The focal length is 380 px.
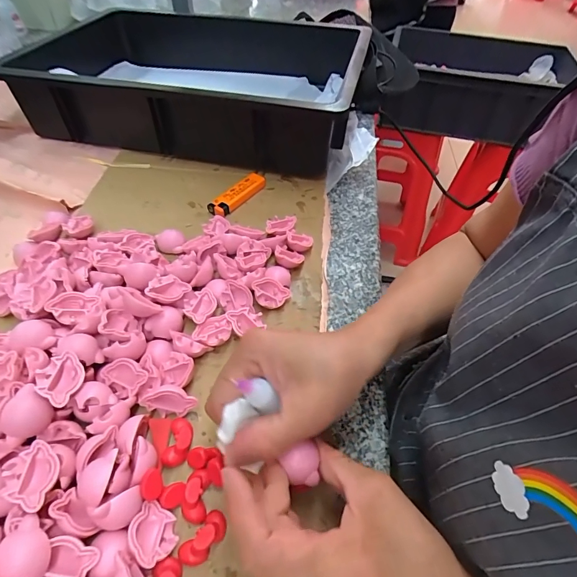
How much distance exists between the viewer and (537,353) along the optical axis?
17.8cm

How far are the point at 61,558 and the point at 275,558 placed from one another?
13.7 centimetres

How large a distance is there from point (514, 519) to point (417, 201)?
130.7 cm

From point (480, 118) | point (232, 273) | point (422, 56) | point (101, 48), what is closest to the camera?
point (232, 273)

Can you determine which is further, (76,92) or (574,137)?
(76,92)

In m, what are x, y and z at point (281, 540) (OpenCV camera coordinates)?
(-0.003, 0.111, 0.168)

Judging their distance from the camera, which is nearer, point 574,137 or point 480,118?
point 574,137

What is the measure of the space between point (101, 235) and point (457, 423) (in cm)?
33.9

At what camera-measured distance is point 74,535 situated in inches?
8.53

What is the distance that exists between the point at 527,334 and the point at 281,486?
14.9 cm

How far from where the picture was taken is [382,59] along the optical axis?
2.327ft

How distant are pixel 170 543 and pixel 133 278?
198 mm

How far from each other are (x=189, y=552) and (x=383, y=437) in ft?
0.488

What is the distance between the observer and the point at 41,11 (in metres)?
0.823

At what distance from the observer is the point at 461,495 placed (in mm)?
198

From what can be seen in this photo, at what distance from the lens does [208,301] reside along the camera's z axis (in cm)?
34.1

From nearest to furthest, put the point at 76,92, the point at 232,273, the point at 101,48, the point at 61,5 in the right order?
the point at 232,273 < the point at 76,92 < the point at 101,48 < the point at 61,5

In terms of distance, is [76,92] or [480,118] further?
[480,118]

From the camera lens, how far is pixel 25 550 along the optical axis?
0.202m

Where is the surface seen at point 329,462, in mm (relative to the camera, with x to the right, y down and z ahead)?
(25, 105, 230)

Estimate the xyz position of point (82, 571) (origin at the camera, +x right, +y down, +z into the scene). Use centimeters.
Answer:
(-11.2, 15.3, 20.6)

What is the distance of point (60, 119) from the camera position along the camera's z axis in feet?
1.568

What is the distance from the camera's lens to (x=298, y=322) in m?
0.344
